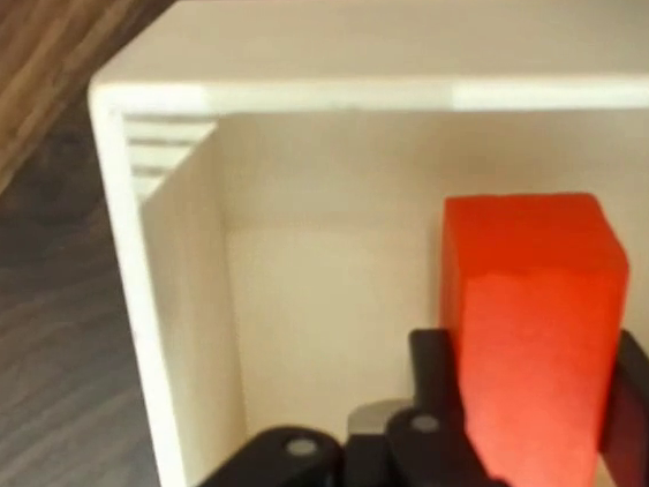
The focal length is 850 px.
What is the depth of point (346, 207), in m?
0.192
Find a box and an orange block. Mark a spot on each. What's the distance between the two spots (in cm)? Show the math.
Box: pixel (551, 43), depth ≈ 13.5 cm
Orange block: pixel (540, 292), depth ≈ 14.4 cm
Offset across the image ≈ 4.0 cm
Depth offset = 14.4 - 13.5 = 0.9 cm
Straight-line distance = √(offset across the image² + depth offset²) = √(4.0² + 0.9²) = 4.1 cm
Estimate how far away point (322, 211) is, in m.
0.192
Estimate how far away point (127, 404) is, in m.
0.221
